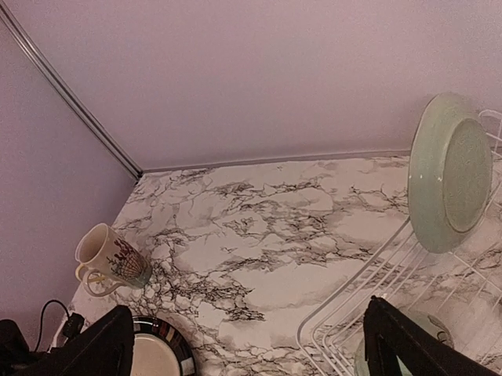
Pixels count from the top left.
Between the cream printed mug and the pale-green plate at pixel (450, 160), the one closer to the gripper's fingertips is the pale-green plate.
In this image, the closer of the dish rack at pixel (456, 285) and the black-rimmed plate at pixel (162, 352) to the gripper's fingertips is the dish rack.
